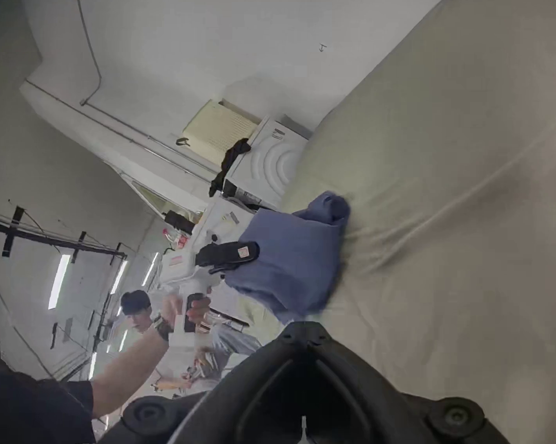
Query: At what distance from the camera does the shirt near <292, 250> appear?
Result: 33.7 cm, roughly.
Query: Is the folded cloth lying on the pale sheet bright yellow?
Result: No, the folded cloth is blue.
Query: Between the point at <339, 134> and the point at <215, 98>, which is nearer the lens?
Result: Going with the point at <339, 134>.
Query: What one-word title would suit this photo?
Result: Laundry
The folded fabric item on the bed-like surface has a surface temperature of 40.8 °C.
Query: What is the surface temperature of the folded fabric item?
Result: Its surface temperature is 40.8 °C.
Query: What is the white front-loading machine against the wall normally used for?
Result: Washing or drying clothes
